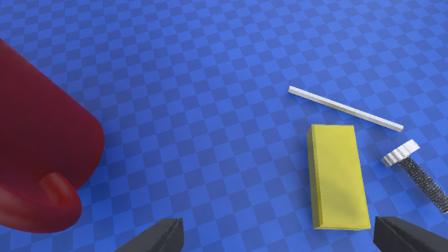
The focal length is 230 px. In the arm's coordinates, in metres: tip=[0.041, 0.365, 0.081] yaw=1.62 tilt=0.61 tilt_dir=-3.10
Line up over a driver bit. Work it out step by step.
Driver bit: at (346, 109)
Going straight down, the gripper lands at: (272, 234)
Error right in the picture: about 0.050 m
Error up in the picture: about 0.074 m
Picture right, in the arm's axes = (cos(yaw), sin(yaw)) = (cos(1.62), sin(1.62)) = (-0.049, 0.999)
Picture up, in the arm's axes = (-sin(yaw), cos(yaw)) = (-0.999, -0.049)
Move = error right * picture right + error up * picture up = 0.050 * (-0.049, 0.999) + 0.074 * (-0.999, -0.049) = (-0.076, 0.046) m
New position = tip + move = (0.041, 0.365) + (-0.076, 0.046) = (-0.035, 0.411) m
Length of the move = sqrt((-0.076)^2 + 0.046^2) = 0.089 m
Already lined up (within 0.02 m)? 0.089 >= 0.02, so no
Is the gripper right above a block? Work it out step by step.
Block: at (335, 179)
Going straight down, the gripper lands at: (272, 234)
Error right in the picture: about 0.032 m
Error up in the picture: about 0.024 m
Picture right, in the arm's axes = (cos(yaw), sin(yaw)) = (cos(1.62), sin(1.62)) = (-0.049, 0.999)
Picture up, in the arm's axes = (-sin(yaw), cos(yaw)) = (-0.999, -0.049)
Move = error right * picture right + error up * picture up = 0.032 * (-0.049, 0.999) + 0.024 * (-0.999, -0.049) = (-0.026, 0.031) m
New position = tip + move = (0.041, 0.365) + (-0.026, 0.031) = (0.015, 0.396) m
Length of the move = sqrt((-0.026)^2 + 0.031^2) = 0.040 m
Lined up (within 0.02 m)? 0.040 >= 0.02, so no
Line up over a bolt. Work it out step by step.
Bolt: at (419, 175)
Going straight down, the gripper lands at: (272, 234)
Error right in the picture: about 0.076 m
Error up in the picture: about 0.026 m
Picture right, in the arm's axes = (cos(yaw), sin(yaw)) = (cos(1.62), sin(1.62)) = (-0.049, 0.999)
Picture up, in the arm's axes = (-sin(yaw), cos(yaw)) = (-0.999, -0.049)
Move = error right * picture right + error up * picture up = 0.076 * (-0.049, 0.999) + 0.026 * (-0.999, -0.049) = (-0.030, 0.075) m
New position = tip + move = (0.041, 0.365) + (-0.030, 0.075) = (0.011, 0.440) m
Length of the move = sqrt((-0.030)^2 + 0.075^2) = 0.081 m
Already lined up (within 0.02 m)? 0.081 >= 0.02, so no
